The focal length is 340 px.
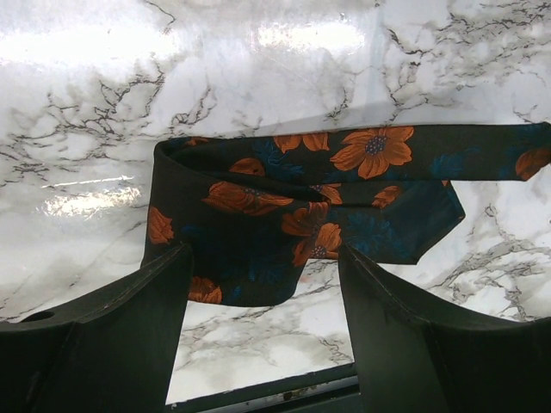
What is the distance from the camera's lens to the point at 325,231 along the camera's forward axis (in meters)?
0.217

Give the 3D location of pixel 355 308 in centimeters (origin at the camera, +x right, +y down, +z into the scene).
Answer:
(2.8, 3.5, 12.0)

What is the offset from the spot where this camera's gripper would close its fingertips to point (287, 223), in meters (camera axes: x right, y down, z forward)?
(0.011, -0.013, 0.009)

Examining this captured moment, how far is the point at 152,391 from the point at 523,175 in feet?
0.689

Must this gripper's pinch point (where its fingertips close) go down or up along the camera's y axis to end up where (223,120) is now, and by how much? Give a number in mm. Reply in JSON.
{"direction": "up", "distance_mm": 68}

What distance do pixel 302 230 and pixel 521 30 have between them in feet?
0.632

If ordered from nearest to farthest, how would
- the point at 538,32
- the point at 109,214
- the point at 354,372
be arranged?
1. the point at 109,214
2. the point at 538,32
3. the point at 354,372

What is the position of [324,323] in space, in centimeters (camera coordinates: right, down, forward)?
(3.5, 8.6, 25.6)

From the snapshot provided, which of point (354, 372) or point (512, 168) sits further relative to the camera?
point (354, 372)

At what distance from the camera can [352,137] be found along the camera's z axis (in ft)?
0.623

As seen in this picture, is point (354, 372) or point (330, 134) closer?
point (330, 134)

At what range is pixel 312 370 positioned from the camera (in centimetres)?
27.1

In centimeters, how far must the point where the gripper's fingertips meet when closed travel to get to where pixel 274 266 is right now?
2.0

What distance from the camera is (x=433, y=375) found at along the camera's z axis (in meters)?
0.060

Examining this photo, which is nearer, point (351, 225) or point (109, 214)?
point (109, 214)

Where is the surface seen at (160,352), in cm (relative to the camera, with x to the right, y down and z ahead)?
(-3.9, 4.7, 11.1)

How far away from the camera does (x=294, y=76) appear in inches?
7.32

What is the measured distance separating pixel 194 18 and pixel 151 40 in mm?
23

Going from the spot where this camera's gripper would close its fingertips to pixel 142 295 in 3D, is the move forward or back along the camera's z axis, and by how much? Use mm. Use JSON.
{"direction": "back", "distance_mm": 52}

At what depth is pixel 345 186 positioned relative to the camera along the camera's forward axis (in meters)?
0.212

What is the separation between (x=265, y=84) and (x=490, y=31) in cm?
14.5

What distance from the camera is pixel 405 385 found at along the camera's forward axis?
0.073 m

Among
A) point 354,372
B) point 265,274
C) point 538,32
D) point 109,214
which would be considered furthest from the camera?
point 354,372

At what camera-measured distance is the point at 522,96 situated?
0.228 metres

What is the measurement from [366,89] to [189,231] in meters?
0.131

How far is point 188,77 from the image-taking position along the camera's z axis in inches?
6.81

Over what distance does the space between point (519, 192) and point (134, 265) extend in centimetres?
28.3
